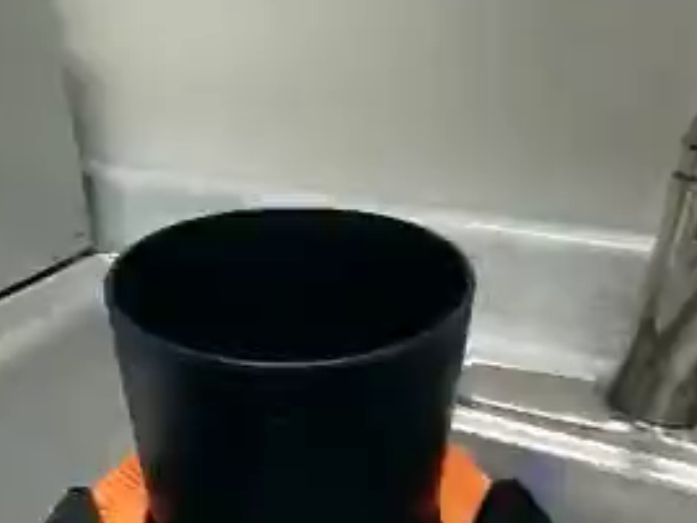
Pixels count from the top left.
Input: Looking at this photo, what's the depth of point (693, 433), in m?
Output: Approximately 0.377 m
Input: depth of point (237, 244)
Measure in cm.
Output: Approximately 16.0 cm
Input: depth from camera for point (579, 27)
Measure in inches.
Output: Approximately 17.7 in
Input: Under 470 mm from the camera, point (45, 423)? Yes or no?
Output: Yes
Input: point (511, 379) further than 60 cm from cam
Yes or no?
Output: No
